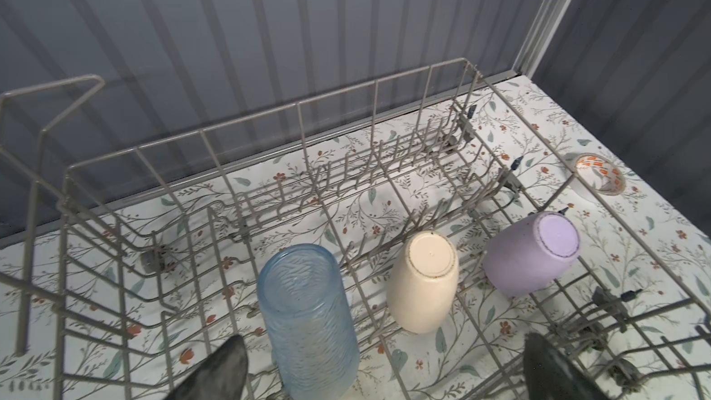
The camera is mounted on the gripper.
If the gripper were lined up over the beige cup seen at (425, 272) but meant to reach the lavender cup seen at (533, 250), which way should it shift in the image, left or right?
Right
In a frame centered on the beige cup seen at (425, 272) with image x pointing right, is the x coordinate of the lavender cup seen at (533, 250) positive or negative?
Positive
